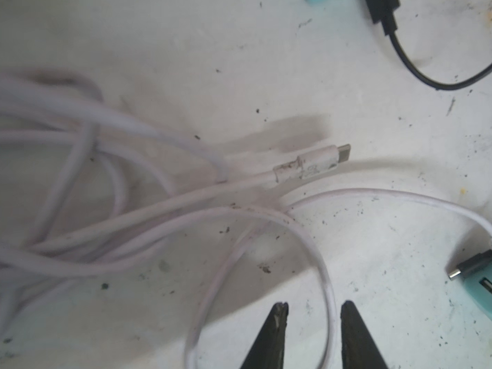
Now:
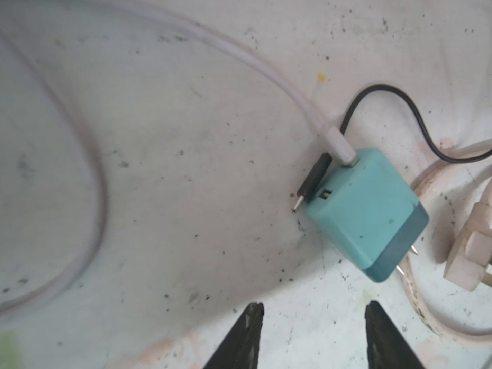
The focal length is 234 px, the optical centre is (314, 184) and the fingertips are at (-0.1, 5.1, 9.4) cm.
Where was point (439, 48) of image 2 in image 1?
out of view
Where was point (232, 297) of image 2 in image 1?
[413, 363]
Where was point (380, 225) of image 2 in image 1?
out of view
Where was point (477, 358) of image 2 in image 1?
out of view
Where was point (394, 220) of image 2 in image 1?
out of view
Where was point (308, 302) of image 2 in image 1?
[456, 356]
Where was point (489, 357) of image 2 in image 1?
out of view
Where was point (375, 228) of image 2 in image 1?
out of view
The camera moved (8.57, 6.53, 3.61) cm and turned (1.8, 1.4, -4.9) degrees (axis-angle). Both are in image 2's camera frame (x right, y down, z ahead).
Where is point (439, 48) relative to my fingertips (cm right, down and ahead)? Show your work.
Same point in image 1: out of view, so can't triangulate
Depth by eye: about 14.0 cm
Right of the camera: about 7.5 cm
Down from the camera: about -7.6 cm
From the fingertips = (right, down, depth) - fingertips = (7.5, -7.6, 14.0) - (-0.1, 5.1, 9.4) = (7.6, -12.7, 4.6) cm
Between the fingers? no
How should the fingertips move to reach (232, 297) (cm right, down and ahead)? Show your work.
Same point in image 1: (413, 363)
Lens distortion: small
With the camera's turn undone = (413, 363) rotated by (-1.8, -1.4, 4.9) degrees = (393, 381)
Shift in x = 393 - 232 = 161 px
Pixels from centre = 393 - 314 = 79 px
Depth = (focal length * move right - pixels from centre * move ahead) / shift = (234 * 8.57 - 79 * 3.61) / 161 = (2005.38 - 285.19) / 161 = 1720.19 / 161 = 10.7 cm
Right of the camera: about -3.8 cm
Down from the camera: about 4.8 cm
From the fingertips = (right, down, depth) - fingertips = (-3.8, 4.8, 10.7) - (-0.1, 5.1, 9.4) = (-3.7, -0.3, 1.3) cm
Between the fingers? maybe
